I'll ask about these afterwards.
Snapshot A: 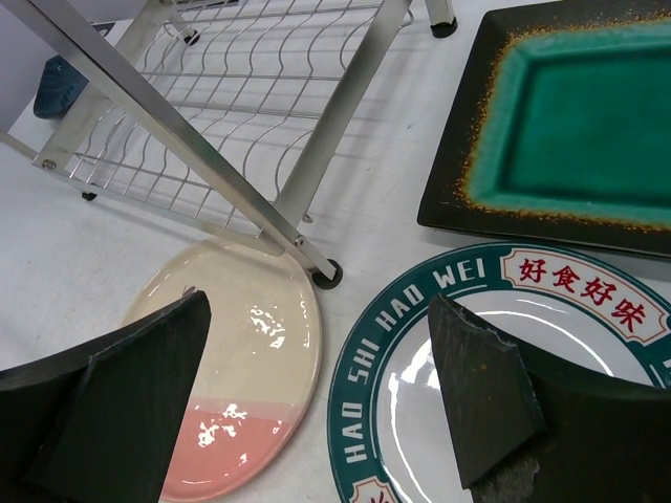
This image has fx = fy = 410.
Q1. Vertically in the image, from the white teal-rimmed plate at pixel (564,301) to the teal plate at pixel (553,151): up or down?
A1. up

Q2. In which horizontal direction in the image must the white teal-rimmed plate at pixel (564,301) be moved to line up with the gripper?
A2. left

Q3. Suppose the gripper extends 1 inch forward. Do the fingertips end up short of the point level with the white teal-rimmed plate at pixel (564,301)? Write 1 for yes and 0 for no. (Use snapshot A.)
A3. 1

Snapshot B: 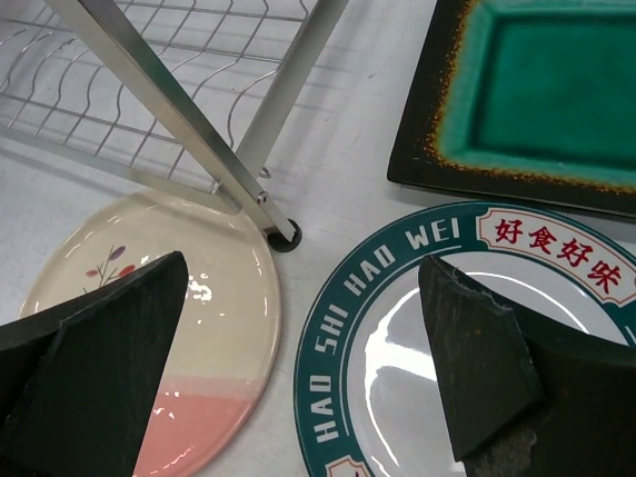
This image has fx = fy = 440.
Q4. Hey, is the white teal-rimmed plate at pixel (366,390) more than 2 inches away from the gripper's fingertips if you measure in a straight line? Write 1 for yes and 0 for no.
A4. 1

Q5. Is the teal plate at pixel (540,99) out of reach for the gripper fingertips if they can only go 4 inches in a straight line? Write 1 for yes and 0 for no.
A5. 1

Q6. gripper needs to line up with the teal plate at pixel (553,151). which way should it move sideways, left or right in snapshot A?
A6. right

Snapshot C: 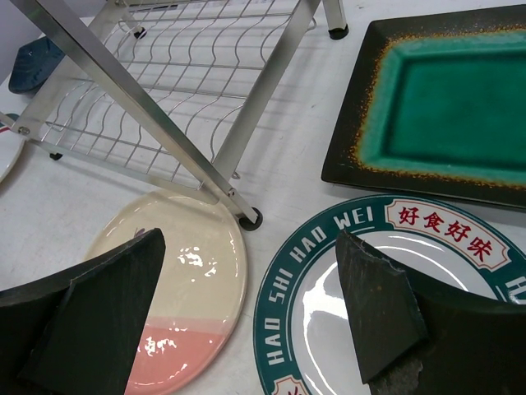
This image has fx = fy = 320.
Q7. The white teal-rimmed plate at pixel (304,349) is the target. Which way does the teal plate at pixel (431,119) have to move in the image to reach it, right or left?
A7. left

